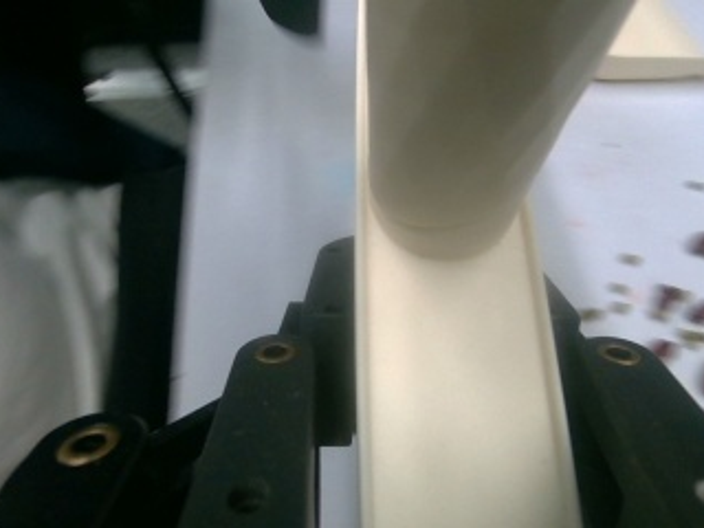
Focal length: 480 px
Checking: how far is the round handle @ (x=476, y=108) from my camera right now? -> 60mm from the camera.
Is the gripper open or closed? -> Partly open, around a cream object
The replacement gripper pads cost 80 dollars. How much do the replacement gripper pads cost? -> The replacement gripper pads cost 80 dollars.
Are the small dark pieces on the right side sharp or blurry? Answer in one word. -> Blurry
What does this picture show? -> A black gripper is around a cream-coloured plastic object with a rounded post, above a white surface with small dark red and tan pieces scattered on the right.
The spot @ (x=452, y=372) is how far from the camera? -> Estimated at 73mm.
